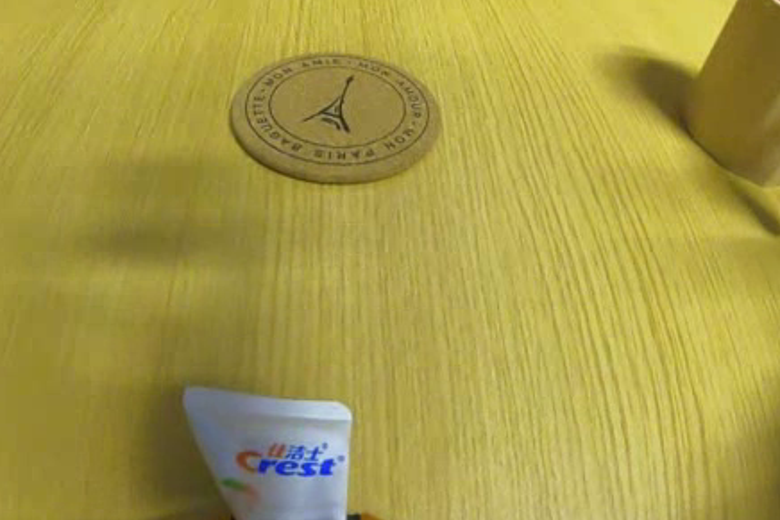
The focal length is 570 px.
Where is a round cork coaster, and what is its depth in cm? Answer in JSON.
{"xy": [331, 111], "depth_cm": 24.5}
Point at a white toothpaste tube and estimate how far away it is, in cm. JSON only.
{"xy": [276, 442], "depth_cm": 12.3}
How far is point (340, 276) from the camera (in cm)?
19.9
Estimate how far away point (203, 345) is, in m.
0.183
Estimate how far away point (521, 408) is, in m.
0.171
